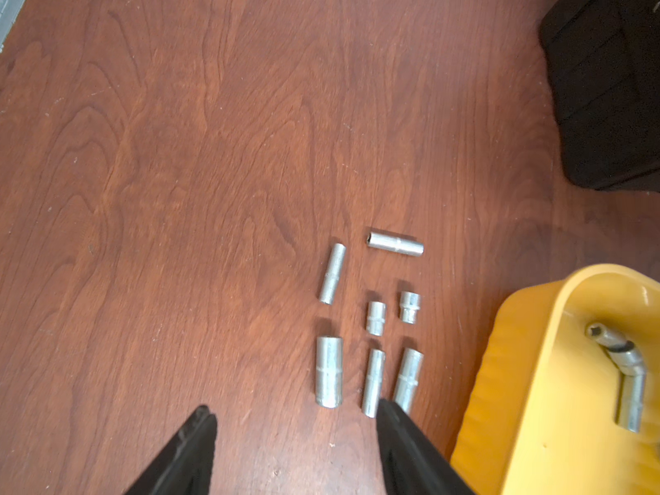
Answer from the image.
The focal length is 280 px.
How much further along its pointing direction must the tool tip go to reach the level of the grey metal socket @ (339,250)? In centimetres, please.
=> About 14.5 centimetres
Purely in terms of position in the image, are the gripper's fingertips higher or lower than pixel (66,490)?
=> Higher
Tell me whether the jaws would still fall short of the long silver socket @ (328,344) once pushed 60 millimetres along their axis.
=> Yes
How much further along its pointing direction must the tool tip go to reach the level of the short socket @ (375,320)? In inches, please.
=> About 4.4 inches
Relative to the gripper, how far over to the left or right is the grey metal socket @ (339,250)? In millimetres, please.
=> 33 millimetres right
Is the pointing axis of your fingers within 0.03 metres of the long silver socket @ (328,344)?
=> No
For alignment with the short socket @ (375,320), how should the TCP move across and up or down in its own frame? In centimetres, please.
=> 6.0 centimetres right and 5.8 centimetres down
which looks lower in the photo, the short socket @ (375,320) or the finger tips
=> The finger tips
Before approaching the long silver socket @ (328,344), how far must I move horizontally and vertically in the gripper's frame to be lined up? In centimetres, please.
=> 2.1 centimetres right and 6.5 centimetres down
